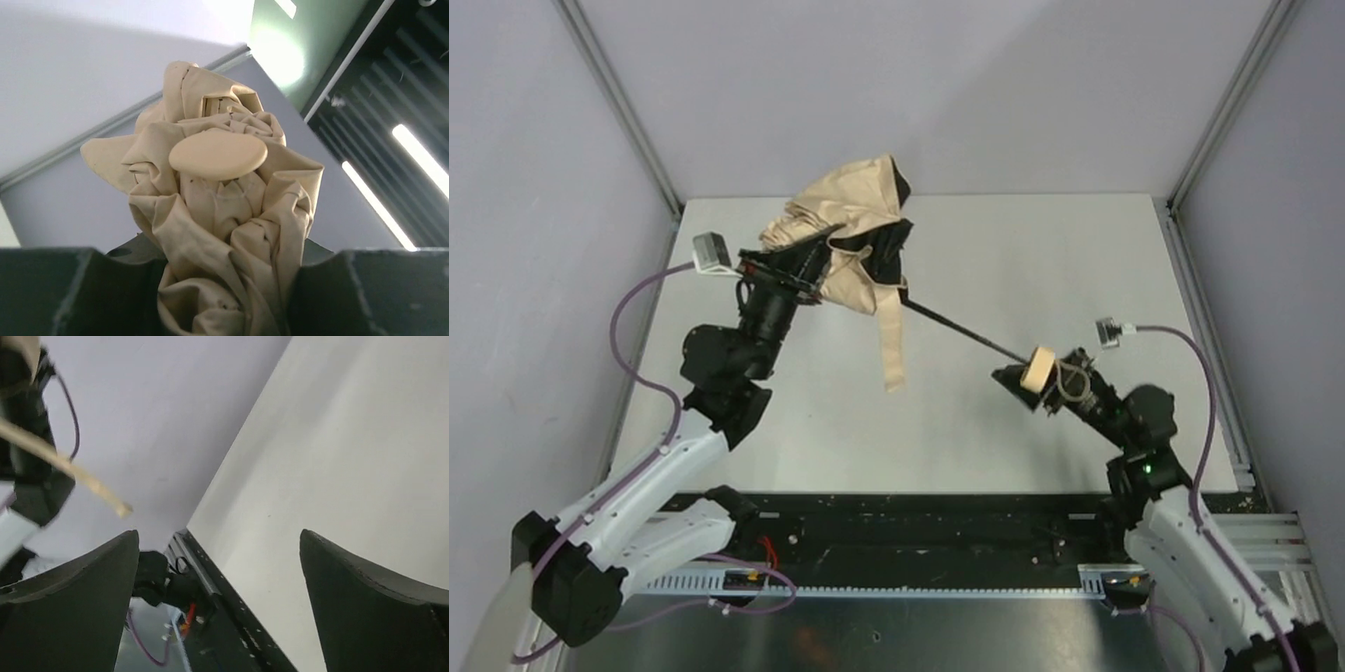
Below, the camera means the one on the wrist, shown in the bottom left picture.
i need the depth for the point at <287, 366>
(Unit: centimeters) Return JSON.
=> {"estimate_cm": 76.5}
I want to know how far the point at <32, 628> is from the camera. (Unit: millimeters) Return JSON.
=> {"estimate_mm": 66}
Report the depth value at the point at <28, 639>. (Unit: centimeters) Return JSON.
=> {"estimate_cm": 6.4}
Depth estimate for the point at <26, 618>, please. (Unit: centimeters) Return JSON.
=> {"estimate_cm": 6.4}
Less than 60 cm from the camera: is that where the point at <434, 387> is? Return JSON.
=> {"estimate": true}
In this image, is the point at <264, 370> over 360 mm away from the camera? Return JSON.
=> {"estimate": true}
